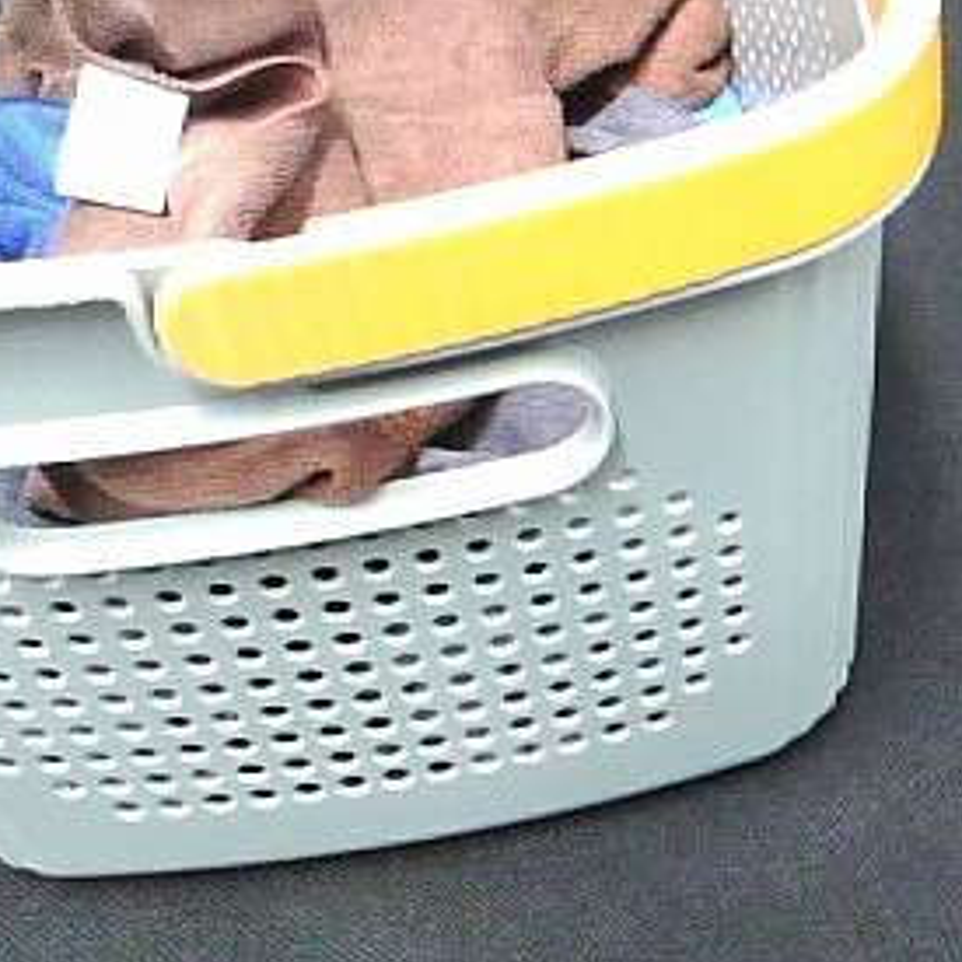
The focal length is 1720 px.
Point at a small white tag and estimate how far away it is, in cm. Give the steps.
Position in the image: (120, 134)
Edge pixels: (107, 199), (135, 80)
Size in pixels = √((135 − 107)² + (199 − 80)²) = 122 px
True size ≈ 3.1 cm
Distance from the camera = focal length × true size ÷ size in pixels = 1720 × 3.1 ÷ 122 = 43.7 cm
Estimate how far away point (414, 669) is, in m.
0.372
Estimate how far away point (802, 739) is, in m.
0.440
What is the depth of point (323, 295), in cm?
28.4
